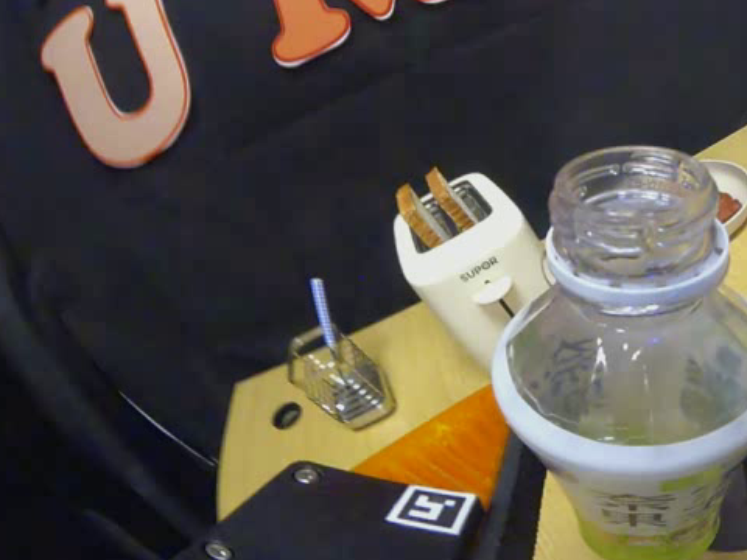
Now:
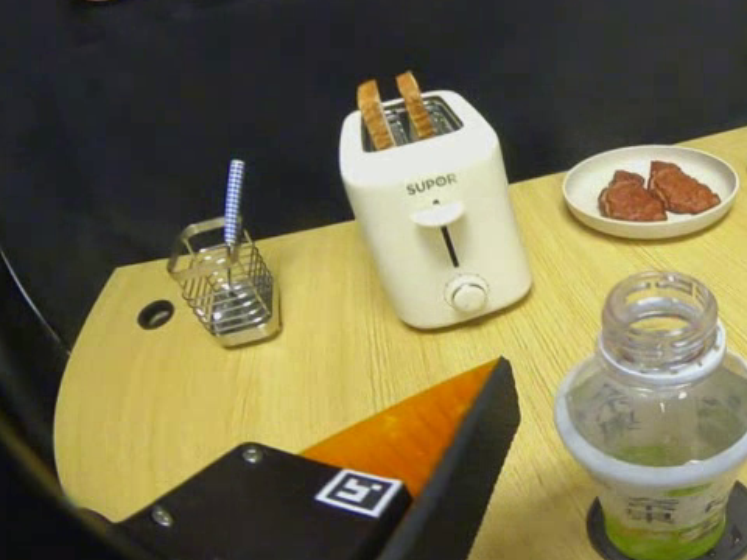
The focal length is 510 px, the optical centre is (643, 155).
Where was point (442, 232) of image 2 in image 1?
[501, 304]
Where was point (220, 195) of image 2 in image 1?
[311, 309]
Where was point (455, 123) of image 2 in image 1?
[485, 207]
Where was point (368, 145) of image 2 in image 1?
[419, 245]
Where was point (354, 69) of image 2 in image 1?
[388, 164]
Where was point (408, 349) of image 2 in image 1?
hidden
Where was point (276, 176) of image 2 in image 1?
[351, 284]
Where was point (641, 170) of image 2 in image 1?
hidden
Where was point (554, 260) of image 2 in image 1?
hidden
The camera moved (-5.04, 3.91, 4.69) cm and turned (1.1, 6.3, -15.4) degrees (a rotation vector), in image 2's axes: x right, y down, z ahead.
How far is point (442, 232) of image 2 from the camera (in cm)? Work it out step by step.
Match in image 1: (501, 304)
Lens distortion: too large to triangulate
Depth by eye ≈ 28.7 cm
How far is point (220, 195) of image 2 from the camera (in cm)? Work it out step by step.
Match in image 1: (311, 309)
Lens distortion: too large to triangulate
Depth by eye ≈ 43.7 cm
